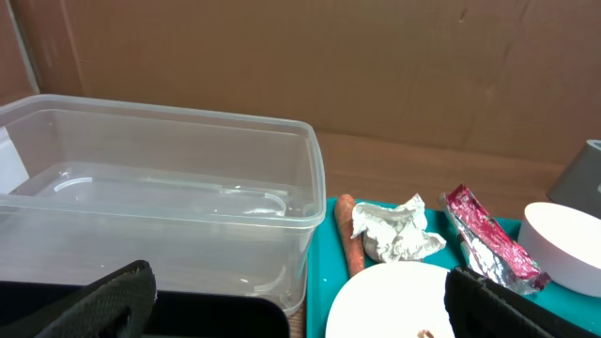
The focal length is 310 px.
How far left or right should I steer the arm to line up with the tub located at <188, 203>?
5.3 inches to the left
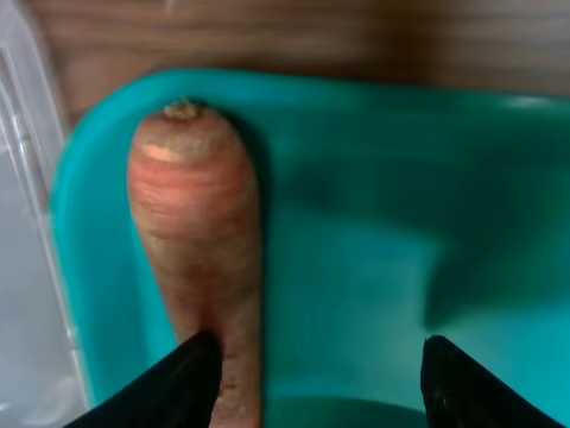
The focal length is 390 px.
How far left or right should I steer the arm to line up with the teal tray located at <477, 214>?
1.5 inches to the right
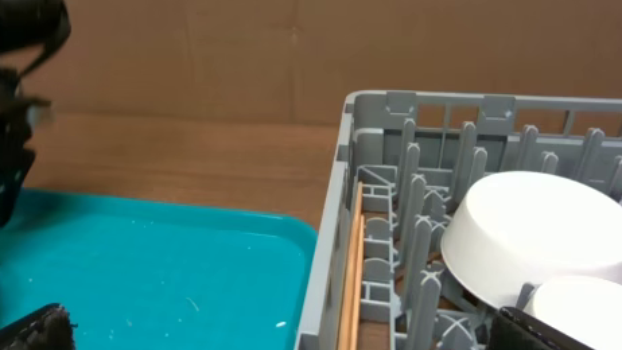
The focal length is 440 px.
How far left or right should I steer the arm to line up with the rack located at <392, 111>?
4.5 inches to the right
